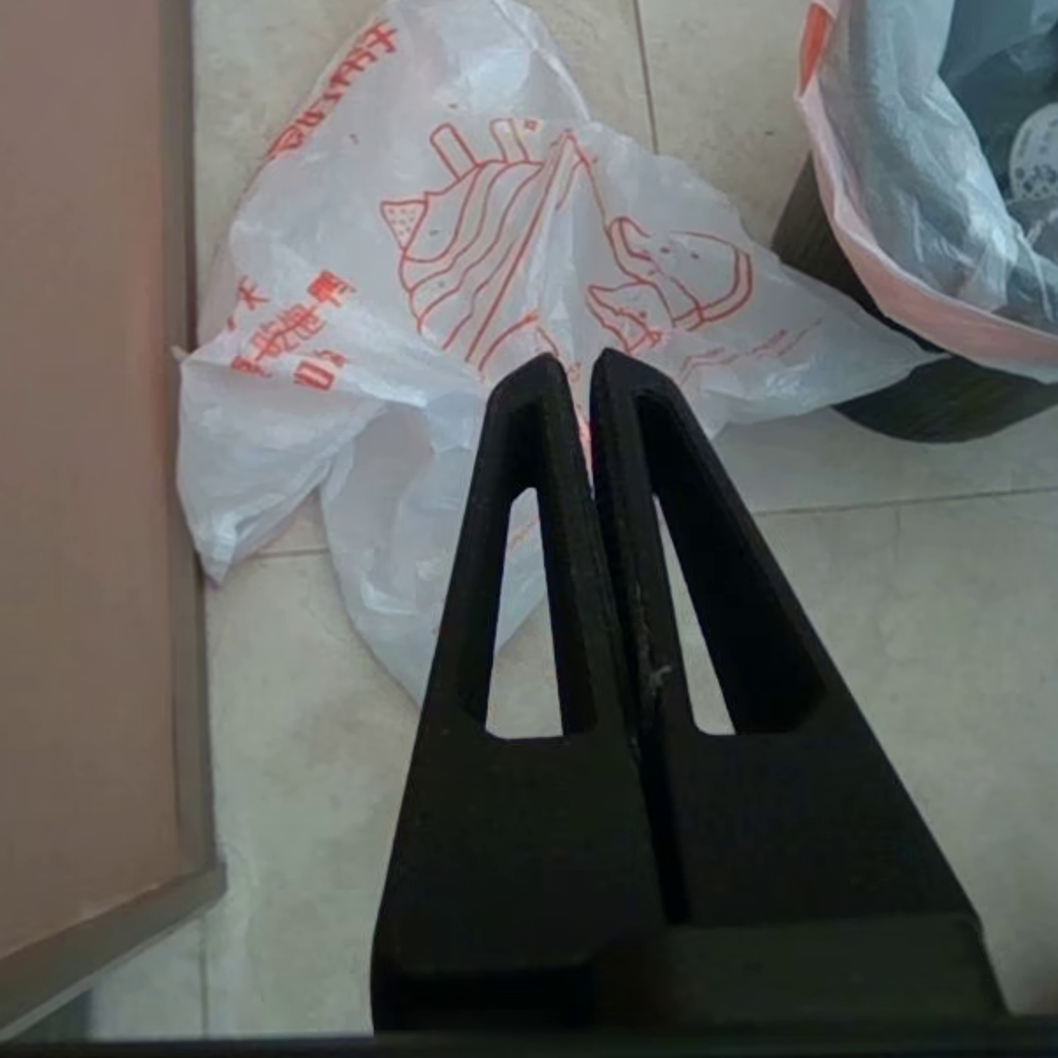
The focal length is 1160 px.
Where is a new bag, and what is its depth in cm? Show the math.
Position in the image: (451, 253)
Edge pixels: (330, 553), (675, 158)
Apparent size = sqrt((675 - 330)^2 + (553 - 158)^2) = 524 px
True size ≈ 29.6 cm
Depth = focal length * true size / apparent size = 1160 * 29.6 / 524 = 65.5 cm
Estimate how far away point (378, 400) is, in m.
0.574
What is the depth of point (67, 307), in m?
0.511
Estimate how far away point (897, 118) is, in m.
0.440
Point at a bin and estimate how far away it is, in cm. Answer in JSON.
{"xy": [925, 399], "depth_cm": 63.8}
